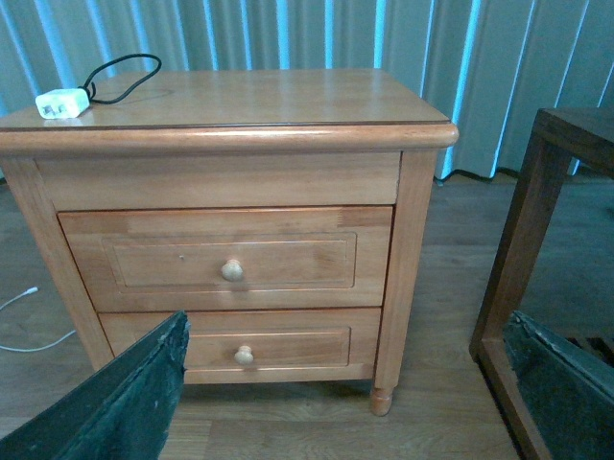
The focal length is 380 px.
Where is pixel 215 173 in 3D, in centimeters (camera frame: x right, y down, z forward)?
(-9.5, -6.2, 39.2)

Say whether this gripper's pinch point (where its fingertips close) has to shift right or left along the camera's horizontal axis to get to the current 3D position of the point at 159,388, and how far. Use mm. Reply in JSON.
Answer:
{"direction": "left", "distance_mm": 39}

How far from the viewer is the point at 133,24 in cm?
120.0

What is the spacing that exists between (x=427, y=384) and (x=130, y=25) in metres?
1.326

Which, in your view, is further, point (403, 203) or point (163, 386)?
point (403, 203)

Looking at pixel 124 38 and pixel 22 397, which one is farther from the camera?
pixel 124 38

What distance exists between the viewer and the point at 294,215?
0.420 meters

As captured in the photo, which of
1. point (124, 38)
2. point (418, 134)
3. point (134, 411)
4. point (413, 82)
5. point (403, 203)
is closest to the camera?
point (134, 411)

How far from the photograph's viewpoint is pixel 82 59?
125.3cm

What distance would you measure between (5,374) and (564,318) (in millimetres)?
1187

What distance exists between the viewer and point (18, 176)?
1.278 feet

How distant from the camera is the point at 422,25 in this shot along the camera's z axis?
4.165 ft

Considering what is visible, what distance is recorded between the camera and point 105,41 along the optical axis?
4.040 ft

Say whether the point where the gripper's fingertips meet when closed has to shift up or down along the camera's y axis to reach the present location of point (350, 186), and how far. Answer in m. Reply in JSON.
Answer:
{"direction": "up", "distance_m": 0.074}

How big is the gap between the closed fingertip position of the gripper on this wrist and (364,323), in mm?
433

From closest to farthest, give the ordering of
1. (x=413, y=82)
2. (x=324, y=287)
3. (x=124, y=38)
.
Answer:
(x=324, y=287) < (x=124, y=38) < (x=413, y=82)

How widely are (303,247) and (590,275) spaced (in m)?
0.931

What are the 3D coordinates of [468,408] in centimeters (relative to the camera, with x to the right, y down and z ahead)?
(28.0, 30.3, 65.9)

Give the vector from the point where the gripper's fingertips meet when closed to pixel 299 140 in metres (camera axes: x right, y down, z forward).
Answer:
(-0.015, -0.113, 0.267)

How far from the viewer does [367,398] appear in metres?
0.677

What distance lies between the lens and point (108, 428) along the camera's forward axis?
2.46 inches

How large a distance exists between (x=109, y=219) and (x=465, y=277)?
33.52 inches

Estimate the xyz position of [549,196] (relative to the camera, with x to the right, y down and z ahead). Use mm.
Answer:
(359, -56, 563)

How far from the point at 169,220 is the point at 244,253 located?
0.091 m

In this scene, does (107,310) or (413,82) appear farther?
(413,82)

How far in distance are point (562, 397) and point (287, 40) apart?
1394 mm

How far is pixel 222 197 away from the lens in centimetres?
40.8
